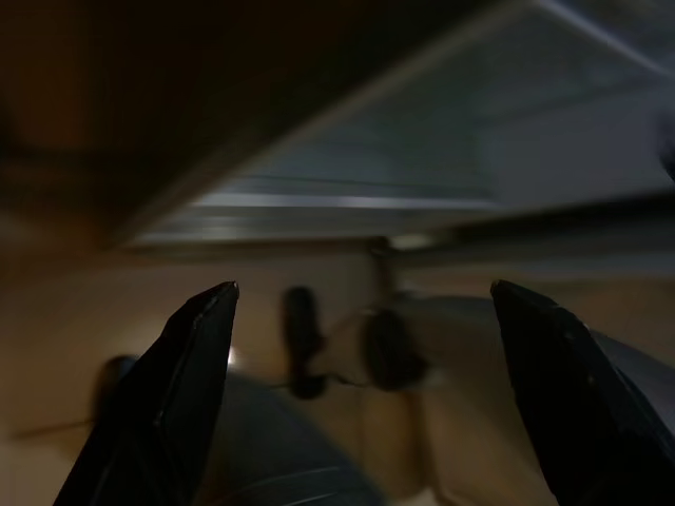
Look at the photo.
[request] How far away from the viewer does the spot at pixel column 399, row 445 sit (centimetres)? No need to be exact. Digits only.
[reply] 85
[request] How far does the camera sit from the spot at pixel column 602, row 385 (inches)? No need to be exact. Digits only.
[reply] 3
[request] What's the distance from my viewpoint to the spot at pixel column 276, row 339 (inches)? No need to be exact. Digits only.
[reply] 28
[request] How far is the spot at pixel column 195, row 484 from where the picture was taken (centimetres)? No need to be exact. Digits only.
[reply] 8
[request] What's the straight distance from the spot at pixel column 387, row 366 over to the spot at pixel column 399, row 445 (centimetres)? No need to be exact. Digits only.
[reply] 51
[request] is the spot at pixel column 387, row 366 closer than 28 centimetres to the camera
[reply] No
